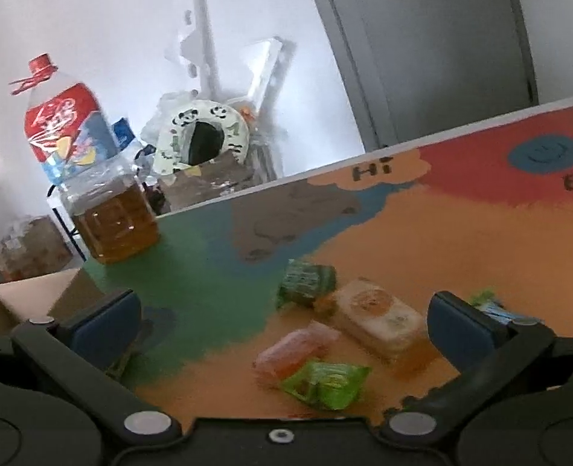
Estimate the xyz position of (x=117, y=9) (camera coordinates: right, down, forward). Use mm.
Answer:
(-788, -1017, 1799)

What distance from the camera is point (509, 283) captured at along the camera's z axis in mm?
317

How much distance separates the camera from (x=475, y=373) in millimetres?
72

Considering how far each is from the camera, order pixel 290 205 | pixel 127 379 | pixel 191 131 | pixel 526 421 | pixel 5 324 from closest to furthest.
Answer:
pixel 526 421, pixel 127 379, pixel 5 324, pixel 290 205, pixel 191 131

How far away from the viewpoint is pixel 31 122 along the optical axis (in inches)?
19.59

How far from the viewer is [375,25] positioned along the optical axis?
5.718 ft

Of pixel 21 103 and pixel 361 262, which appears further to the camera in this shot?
pixel 21 103

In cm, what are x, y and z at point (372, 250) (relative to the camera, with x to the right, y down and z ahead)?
(8.1, 1.7, 42.2)

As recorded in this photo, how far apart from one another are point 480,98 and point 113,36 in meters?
1.740

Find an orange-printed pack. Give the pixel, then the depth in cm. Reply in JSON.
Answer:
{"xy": [381, 316], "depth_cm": 31.2}

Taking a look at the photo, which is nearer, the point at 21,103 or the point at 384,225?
the point at 384,225

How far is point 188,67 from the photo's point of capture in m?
1.870

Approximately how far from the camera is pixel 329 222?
19.55 inches

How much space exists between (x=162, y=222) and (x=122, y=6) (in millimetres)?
1616

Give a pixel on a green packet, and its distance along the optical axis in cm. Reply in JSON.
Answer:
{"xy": [305, 280], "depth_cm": 36.9}

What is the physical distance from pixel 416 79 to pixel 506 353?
1.974 m

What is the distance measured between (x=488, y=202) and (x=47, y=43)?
2.257m

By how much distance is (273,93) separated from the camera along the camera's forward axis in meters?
1.955

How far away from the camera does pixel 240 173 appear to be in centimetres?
184.7
